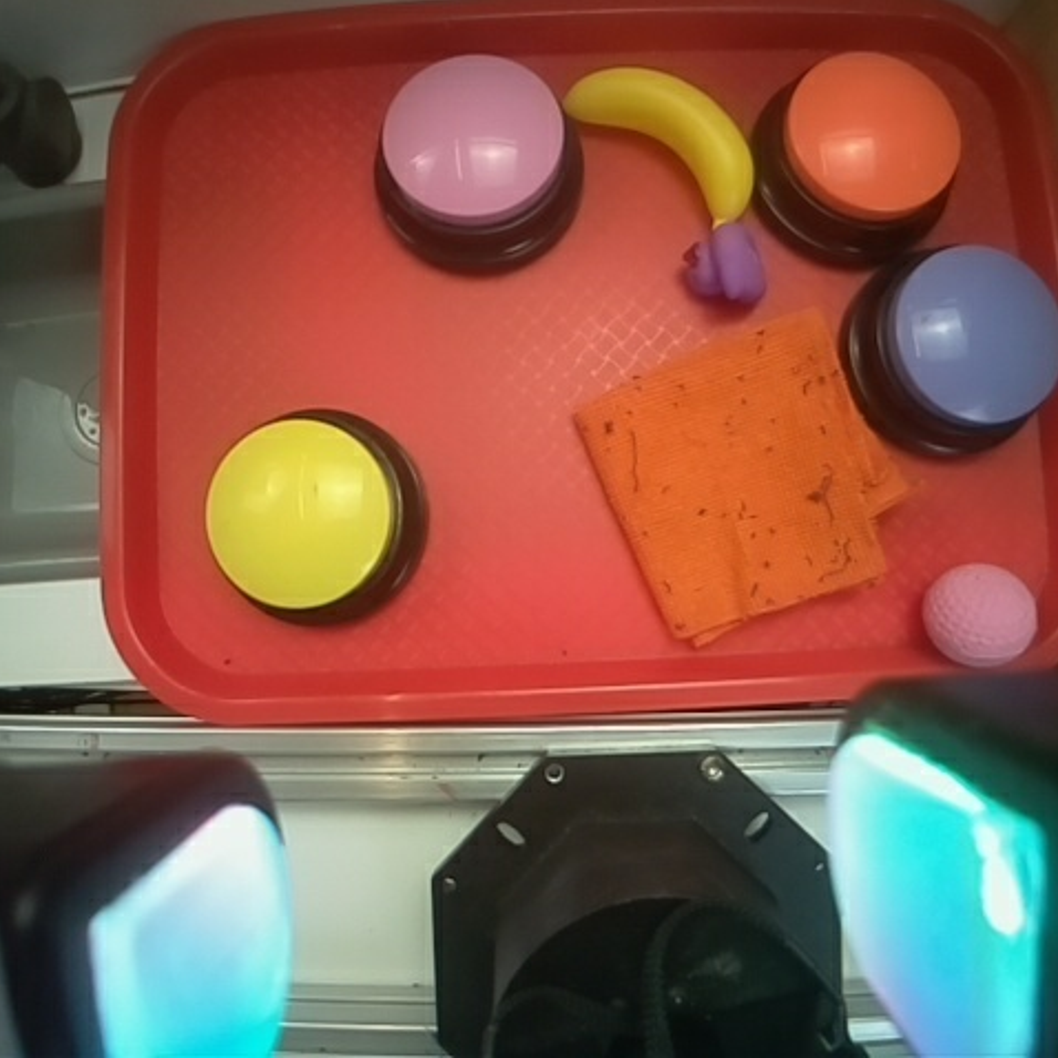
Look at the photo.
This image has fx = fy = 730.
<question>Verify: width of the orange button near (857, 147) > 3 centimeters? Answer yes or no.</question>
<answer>yes</answer>
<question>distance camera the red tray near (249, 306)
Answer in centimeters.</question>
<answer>30.9</answer>
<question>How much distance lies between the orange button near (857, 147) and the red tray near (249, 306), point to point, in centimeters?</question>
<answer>25.9</answer>
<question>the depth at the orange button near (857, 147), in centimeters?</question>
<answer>27.9</answer>
